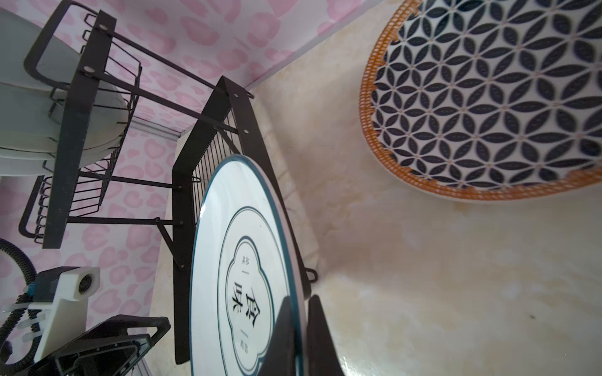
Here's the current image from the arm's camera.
From where the picture was taken, the surface at (456, 50) is about 19.4 centimeters away.
From the surface at (335, 156) to the surface at (187, 188) it is 42.7 centimeters.
Of the surface at (499, 18) and the surface at (284, 240), the more remote from the camera is the surface at (499, 18).
The surface at (187, 188) is at a depth of 54.2 centimeters.
The depth of the surface at (379, 260) is 22.1 centimeters.
Looking through the camera, the surface at (335, 156) is about 28.2 centimeters away.
The estimated distance from the surface at (456, 50) to the surface at (242, 260) is 26.0 centimeters.
The distance separating the surface at (499, 18) and the surface at (379, 260) is roughly 22.4 centimeters.
